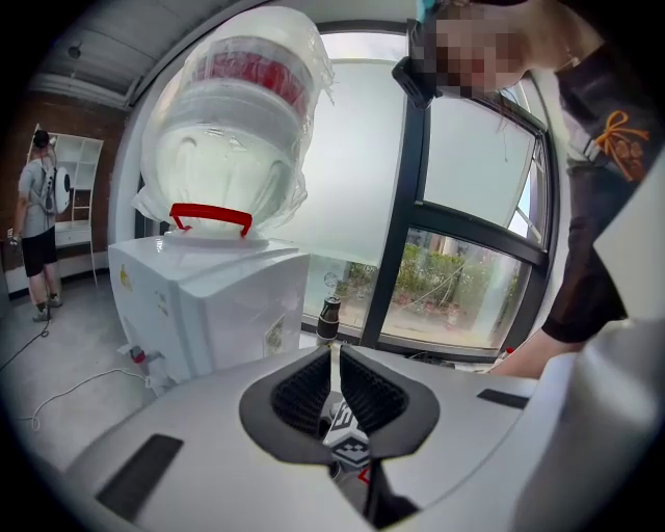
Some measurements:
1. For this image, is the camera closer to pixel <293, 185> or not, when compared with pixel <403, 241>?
Yes
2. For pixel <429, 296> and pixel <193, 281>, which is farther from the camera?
Pixel <429, 296>
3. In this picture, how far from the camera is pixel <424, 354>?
28.7 inches
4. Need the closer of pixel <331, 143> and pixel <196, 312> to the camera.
Pixel <196, 312>
